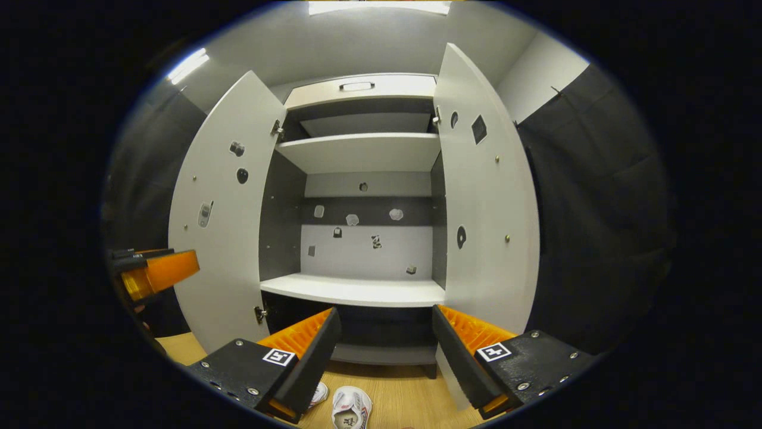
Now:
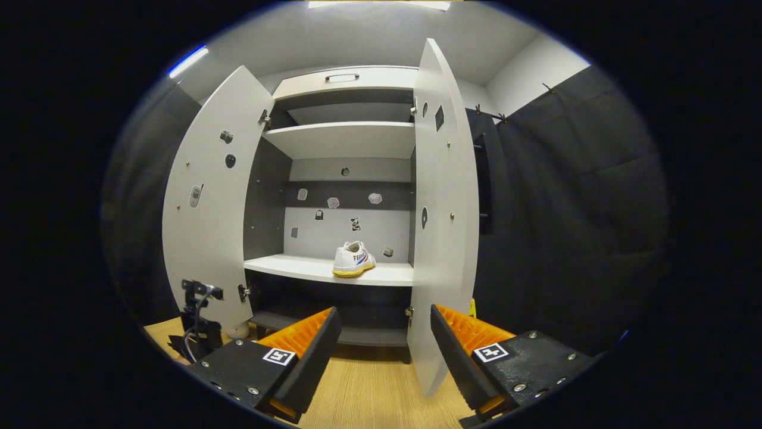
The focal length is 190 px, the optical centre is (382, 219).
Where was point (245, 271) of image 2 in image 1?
[262, 293]
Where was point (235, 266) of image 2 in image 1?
[251, 288]
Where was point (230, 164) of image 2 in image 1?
[242, 179]
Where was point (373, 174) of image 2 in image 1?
[393, 189]
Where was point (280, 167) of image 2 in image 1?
[294, 183]
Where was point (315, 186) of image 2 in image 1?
[332, 203]
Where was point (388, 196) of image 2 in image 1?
[409, 212]
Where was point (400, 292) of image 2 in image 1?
[426, 311]
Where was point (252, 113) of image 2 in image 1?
[263, 123]
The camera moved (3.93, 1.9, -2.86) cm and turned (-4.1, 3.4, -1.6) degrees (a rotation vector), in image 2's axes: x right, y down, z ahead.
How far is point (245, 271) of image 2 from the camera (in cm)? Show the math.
Match in image 1: (262, 293)
Lens distortion: too large to triangulate
Depth by eye ~ 44.5 cm
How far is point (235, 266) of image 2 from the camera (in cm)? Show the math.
Match in image 1: (251, 288)
Lens distortion: too large to triangulate
Depth by eye ~ 39.7 cm
